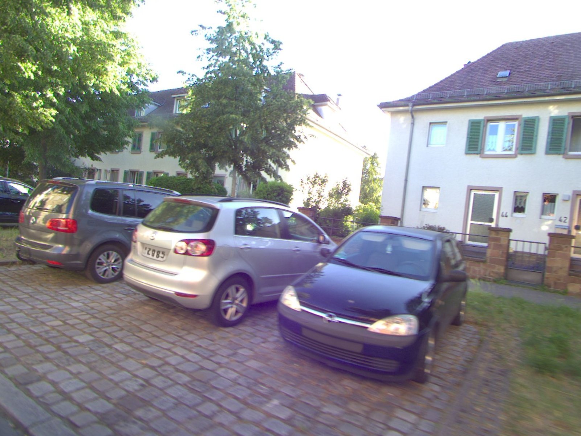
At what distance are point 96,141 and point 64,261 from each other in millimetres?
14646

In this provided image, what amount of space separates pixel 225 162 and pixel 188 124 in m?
1.40

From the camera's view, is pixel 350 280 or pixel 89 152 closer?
pixel 350 280

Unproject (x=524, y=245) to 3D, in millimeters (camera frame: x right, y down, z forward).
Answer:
(8766, 999, 12840)

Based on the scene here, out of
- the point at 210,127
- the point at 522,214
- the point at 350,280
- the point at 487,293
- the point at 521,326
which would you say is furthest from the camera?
the point at 522,214

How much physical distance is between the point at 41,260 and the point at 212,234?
318cm

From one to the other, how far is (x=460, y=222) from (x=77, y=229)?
13.2 metres

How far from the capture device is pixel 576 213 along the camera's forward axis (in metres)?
12.1

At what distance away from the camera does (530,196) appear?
12835mm

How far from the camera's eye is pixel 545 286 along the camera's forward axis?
913 centimetres

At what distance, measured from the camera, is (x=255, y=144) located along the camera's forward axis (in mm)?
10291

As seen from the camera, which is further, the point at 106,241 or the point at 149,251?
the point at 106,241

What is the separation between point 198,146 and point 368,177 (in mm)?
28689

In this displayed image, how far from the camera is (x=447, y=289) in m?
3.78

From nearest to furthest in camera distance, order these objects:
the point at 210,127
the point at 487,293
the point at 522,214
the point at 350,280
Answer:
the point at 350,280 → the point at 487,293 → the point at 210,127 → the point at 522,214

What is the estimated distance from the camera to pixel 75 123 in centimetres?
1830

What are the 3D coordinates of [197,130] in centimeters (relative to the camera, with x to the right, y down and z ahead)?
(-253, -229, 1008)

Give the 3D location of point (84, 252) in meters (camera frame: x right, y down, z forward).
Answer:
(-3.19, 0.52, 5.78)

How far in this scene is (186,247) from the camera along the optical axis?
4217mm

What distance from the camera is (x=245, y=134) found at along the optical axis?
10.8 meters

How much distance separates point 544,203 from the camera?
1277cm

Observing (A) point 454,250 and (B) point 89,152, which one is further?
(B) point 89,152

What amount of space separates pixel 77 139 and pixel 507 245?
18.8 metres
